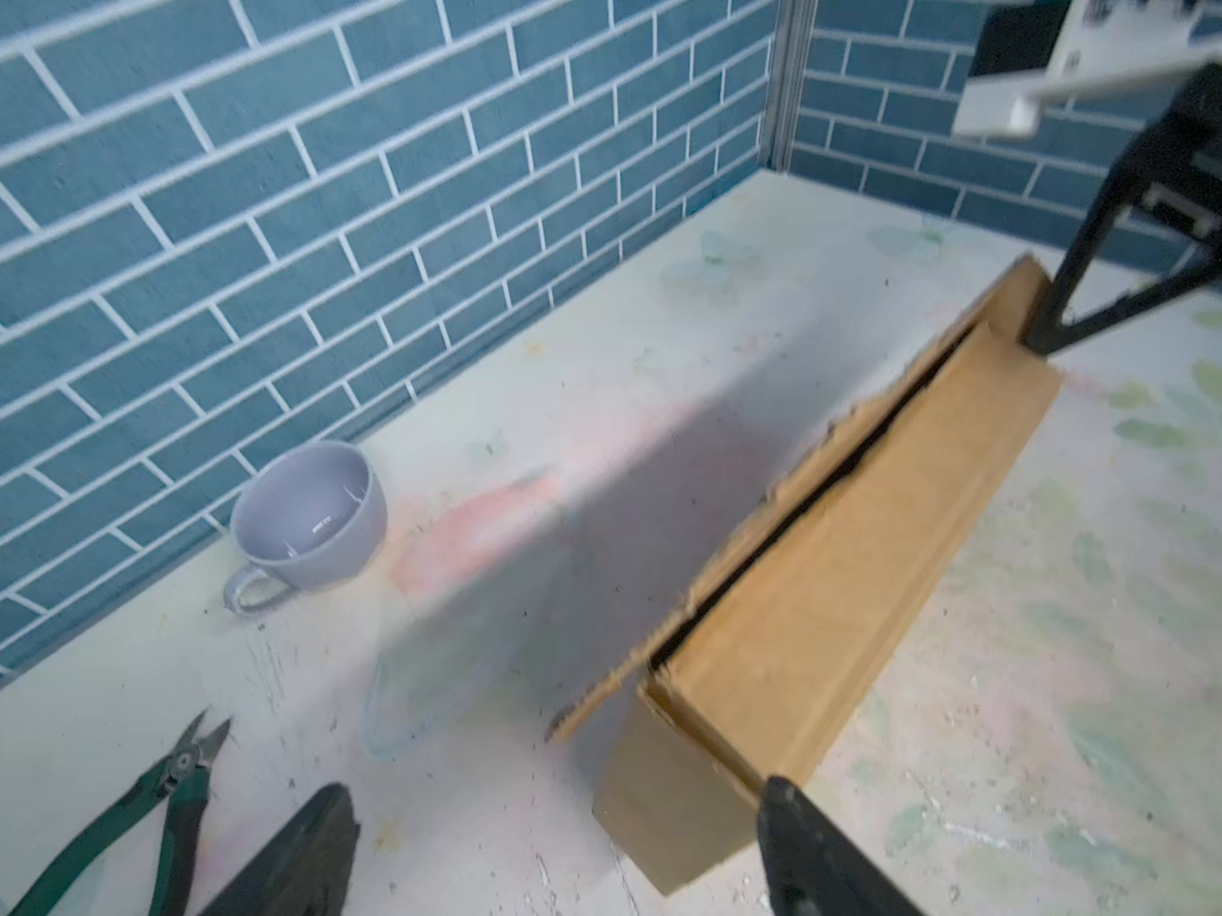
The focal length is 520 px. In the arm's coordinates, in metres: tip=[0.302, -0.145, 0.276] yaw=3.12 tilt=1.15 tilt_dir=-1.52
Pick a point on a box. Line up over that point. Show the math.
Box: at (829, 542)
Spot straight below the gripper: (619, 903)
Error right in the picture ≈ 0.092 m
Error up in the picture ≈ 0.084 m
Picture right, in the arm's axes = (cos(yaw), sin(yaw)) = (cos(3.12), sin(3.12)) = (-1.000, 0.022)
Picture up, in the arm's axes = (-sin(yaw), cos(yaw)) = (-0.022, -1.000)
Move = error right × picture right + error up × picture up = 0.092 × (-1.000, 0.022) + 0.084 × (-0.022, -1.000) = (-0.094, -0.082) m
Goal = tip + move = (0.302, -0.145) + (-0.094, -0.082) = (0.208, -0.227) m
Length of the move = √((-0.094)² + (-0.082)²) = 0.125 m
Lined up to begin with (within 0.02 m)? 0.125 ≥ 0.02, so no
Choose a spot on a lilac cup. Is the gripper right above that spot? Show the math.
Lilac cup: at (311, 515)
Spot straight below the gripper: (619, 903)
Error right in the picture ≈ -0.252 m
Error up in the picture ≈ 0.268 m
Picture right, in the arm's axes = (cos(yaw), sin(yaw)) = (cos(3.12), sin(3.12)) = (-1.000, 0.022)
Picture up, in the arm's axes = (-sin(yaw), cos(yaw)) = (-0.022, -1.000)
Move = error right × picture right + error up × picture up = -0.252 × (-1.000, 0.022) + 0.268 × (-0.022, -1.000) = (0.246, -0.274) m
Goal = tip + move = (0.302, -0.145) + (0.246, -0.274) = (0.548, -0.419) m
Length of the move = √(0.246² + (-0.274)²) = 0.368 m
Lined up (within 0.02 m)? 0.368 ≥ 0.02, so no
